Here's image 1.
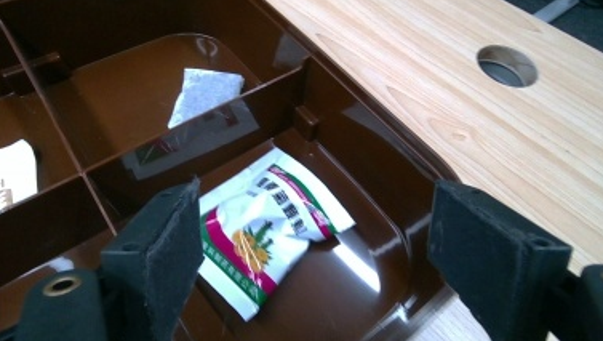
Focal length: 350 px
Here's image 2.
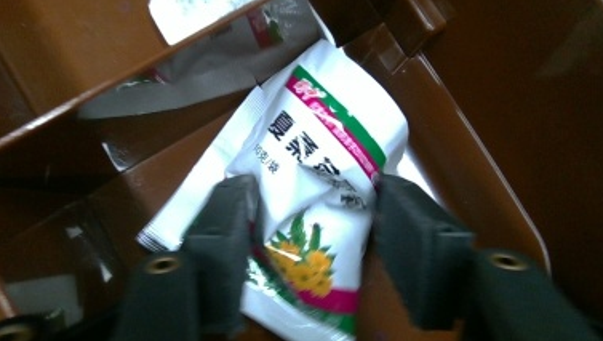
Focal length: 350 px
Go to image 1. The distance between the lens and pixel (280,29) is 0.20 m.
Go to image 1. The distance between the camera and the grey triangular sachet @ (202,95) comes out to 0.22 m.
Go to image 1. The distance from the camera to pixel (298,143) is 0.22 m.
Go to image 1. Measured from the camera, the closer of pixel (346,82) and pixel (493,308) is pixel (493,308).
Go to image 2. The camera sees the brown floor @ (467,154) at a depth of 0.12 m.
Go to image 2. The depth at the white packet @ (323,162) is 0.08 m.
